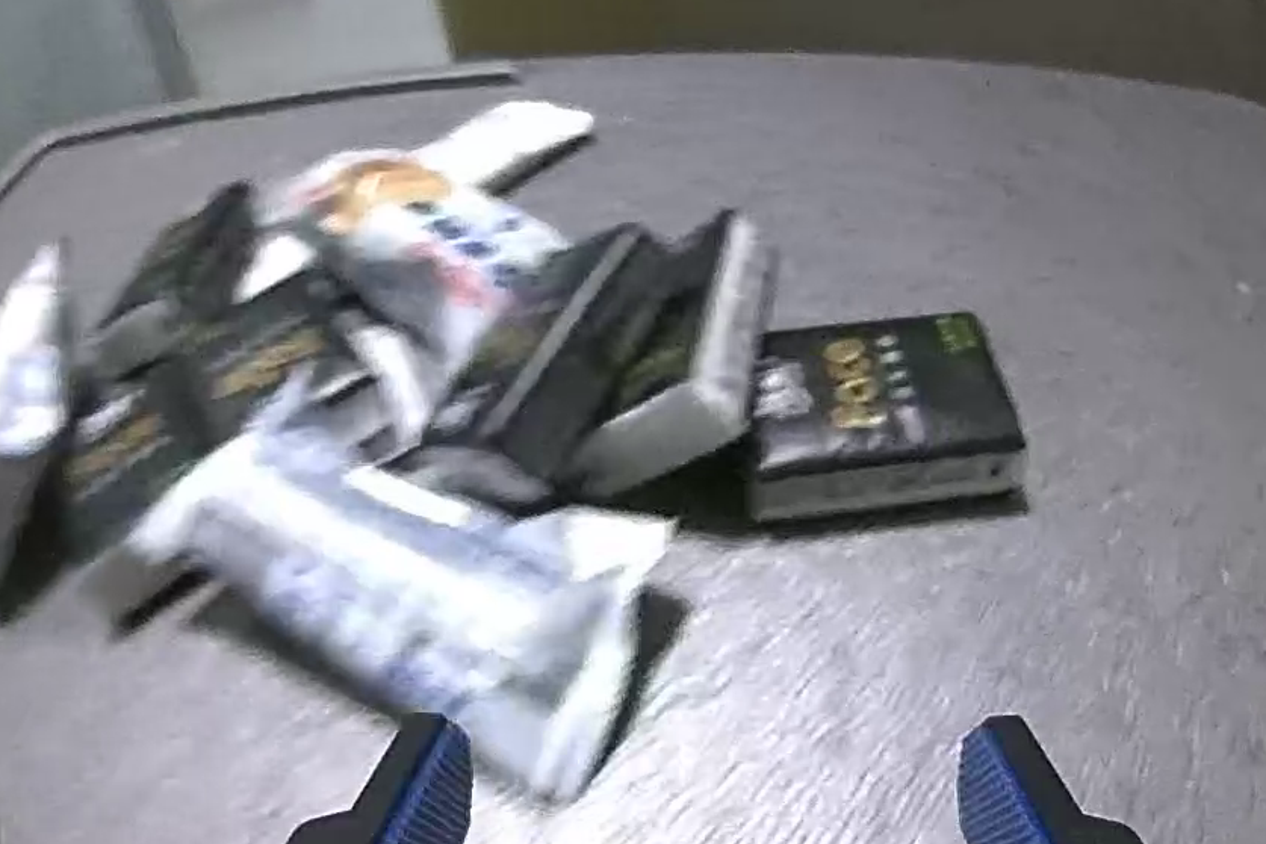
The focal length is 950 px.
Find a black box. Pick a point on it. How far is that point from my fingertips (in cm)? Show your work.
Where the fingertips would meet: pixel (715, 750), depth ≈ 12.9 cm
Black box: pixel (884, 410), depth ≈ 21.9 cm
Forward = object depth - fingertip depth = 21.9 - 12.9 = 9.0 cm
Right of the fingertips ≈ 4.0 cm
Down from the fingertips ≈ -5.5 cm
Total distance = sqrt(forward^2 + right^2 + down^2) = sqrt(9.0^2 + 4.0^2 + (-5.5)^2) = 11.3 cm
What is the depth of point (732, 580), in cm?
22.0
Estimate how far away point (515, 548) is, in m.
0.215
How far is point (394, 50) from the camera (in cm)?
98.9
